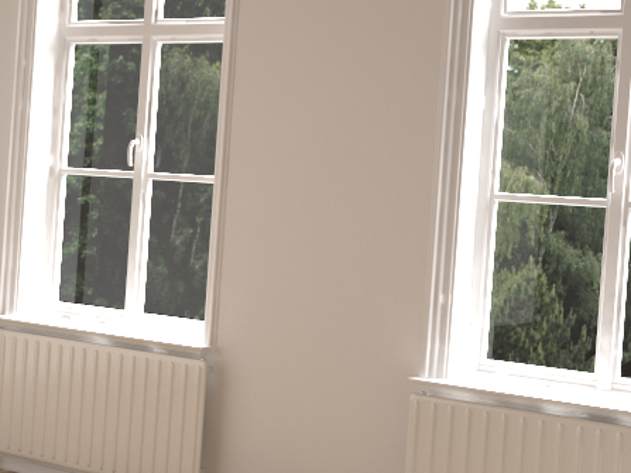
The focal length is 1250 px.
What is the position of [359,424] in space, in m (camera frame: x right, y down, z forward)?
(0.16, 0.69, 4.59)

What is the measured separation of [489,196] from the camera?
4.51 metres

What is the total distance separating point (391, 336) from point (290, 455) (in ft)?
2.11

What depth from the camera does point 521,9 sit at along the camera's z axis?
4474 mm

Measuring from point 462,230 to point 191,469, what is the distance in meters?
1.45

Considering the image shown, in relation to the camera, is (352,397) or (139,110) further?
(139,110)

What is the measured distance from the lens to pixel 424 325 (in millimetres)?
4437

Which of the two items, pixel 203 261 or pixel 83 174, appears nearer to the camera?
pixel 203 261

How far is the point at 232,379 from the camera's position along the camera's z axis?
4.92m

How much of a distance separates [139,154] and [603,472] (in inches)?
98.1

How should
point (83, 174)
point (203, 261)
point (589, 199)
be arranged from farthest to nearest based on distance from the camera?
1. point (83, 174)
2. point (203, 261)
3. point (589, 199)

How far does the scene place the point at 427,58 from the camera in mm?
4453

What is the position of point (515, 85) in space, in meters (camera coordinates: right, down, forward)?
(0.72, -0.55, 4.48)

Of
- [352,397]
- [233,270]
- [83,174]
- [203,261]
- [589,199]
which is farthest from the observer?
[83,174]

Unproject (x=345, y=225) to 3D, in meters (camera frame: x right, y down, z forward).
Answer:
(0.11, -0.04, 4.64)

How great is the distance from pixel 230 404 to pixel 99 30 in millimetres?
1811

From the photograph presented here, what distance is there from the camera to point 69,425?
5294 millimetres

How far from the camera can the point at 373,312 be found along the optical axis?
456cm

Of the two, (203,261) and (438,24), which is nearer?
(438,24)

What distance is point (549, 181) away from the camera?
4406 mm

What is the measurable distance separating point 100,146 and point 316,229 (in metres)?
1.37

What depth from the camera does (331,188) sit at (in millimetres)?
4676

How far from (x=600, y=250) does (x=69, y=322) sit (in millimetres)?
2397
